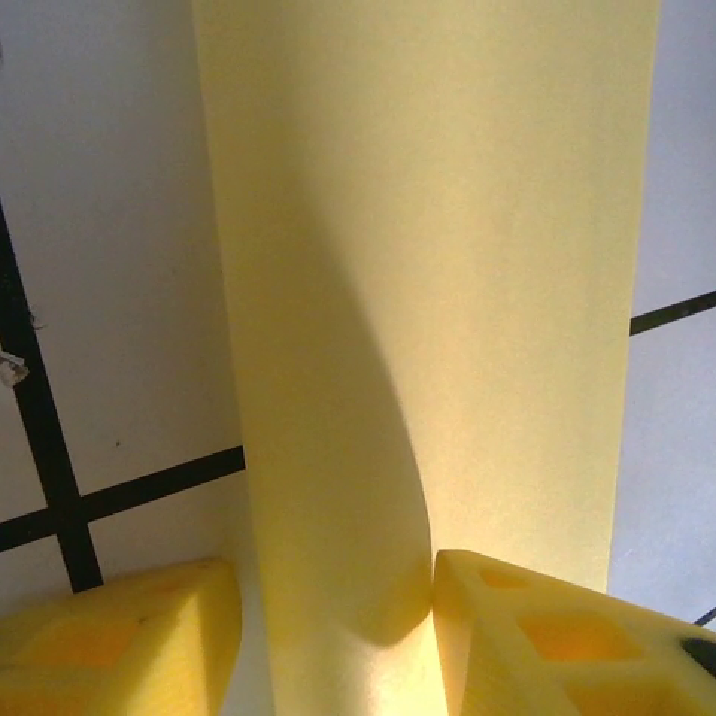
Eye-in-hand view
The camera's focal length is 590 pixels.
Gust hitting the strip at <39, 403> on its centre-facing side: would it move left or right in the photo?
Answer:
left
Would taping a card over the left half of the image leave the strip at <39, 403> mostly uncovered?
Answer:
no
